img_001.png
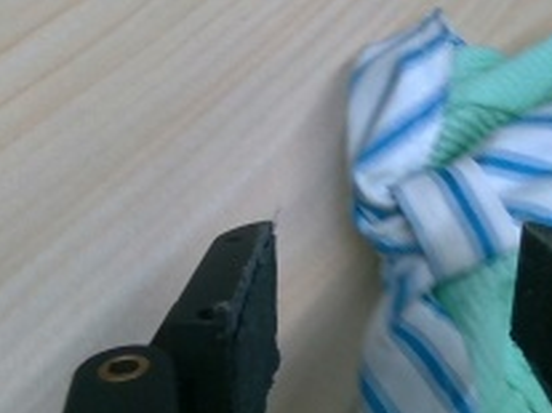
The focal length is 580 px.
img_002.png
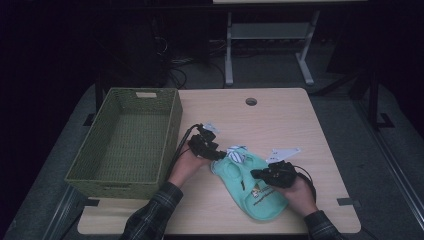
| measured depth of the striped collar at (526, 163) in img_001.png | 135 mm |
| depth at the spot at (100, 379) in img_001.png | 68 mm |
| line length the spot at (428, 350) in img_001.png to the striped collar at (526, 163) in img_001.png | 53 mm |
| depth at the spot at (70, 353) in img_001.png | 140 mm |
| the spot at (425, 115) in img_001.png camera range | 144 mm |
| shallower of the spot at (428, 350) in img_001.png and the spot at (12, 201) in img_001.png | the spot at (428, 350) in img_001.png |
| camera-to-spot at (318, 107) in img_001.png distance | 169 mm |
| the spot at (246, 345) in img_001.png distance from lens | 80 mm |
